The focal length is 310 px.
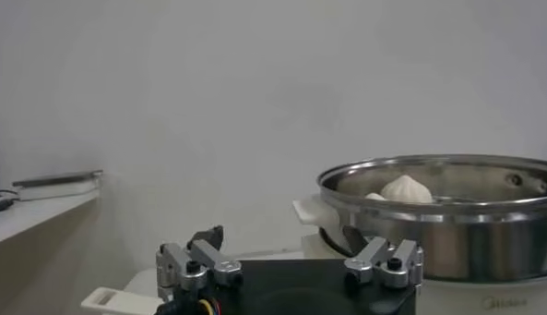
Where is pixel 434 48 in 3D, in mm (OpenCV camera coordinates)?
(348, -236, 670)

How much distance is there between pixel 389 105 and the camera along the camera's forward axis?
2.233ft

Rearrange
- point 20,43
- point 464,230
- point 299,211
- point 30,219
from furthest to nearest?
point 20,43 → point 30,219 → point 299,211 → point 464,230

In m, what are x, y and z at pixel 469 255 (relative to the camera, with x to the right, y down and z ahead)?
(0.173, 0.086, 0.270)

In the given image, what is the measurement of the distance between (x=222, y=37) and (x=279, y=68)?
0.139 m

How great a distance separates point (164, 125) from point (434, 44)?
61.5 cm

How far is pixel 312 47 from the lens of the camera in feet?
2.162

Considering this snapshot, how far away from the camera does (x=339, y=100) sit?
67.5cm

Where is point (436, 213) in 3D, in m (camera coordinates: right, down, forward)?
(0.146, 0.050, 0.274)

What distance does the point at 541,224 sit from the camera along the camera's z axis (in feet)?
0.860

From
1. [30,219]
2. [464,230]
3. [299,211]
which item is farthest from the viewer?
[30,219]

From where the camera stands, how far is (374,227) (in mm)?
306

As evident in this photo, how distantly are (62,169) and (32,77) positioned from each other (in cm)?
20.8

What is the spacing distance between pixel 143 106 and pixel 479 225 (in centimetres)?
63.2

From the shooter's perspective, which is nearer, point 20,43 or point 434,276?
point 434,276

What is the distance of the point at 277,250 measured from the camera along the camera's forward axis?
70.9 cm

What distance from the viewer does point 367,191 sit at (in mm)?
509

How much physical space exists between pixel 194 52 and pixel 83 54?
239mm

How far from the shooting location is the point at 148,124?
0.665m

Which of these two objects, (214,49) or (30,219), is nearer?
(30,219)

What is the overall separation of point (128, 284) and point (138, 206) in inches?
6.64

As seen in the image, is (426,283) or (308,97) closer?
(426,283)

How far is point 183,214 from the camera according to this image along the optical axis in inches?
27.27
